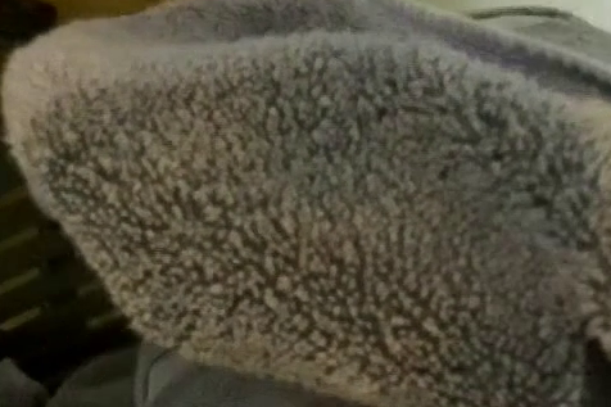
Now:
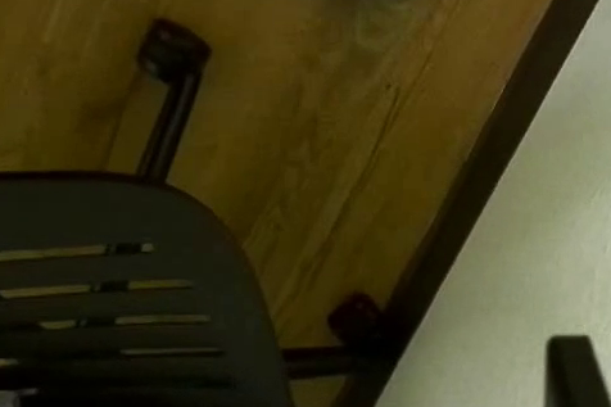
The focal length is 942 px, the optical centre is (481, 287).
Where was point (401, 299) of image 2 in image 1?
hidden
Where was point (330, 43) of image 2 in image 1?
out of view
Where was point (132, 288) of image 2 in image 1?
hidden
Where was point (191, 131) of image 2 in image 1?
hidden
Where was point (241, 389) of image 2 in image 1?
hidden
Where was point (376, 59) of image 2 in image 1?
out of view
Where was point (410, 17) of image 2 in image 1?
out of view
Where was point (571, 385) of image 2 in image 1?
on the gripper
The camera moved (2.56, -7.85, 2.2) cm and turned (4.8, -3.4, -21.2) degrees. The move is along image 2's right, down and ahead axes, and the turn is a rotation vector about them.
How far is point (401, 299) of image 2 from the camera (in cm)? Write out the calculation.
In image 1: hidden, so can't triangulate
Depth ≈ 123.6 cm
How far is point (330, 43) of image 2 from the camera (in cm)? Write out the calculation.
In image 1: out of view, so can't triangulate
Depth ≈ 109.3 cm
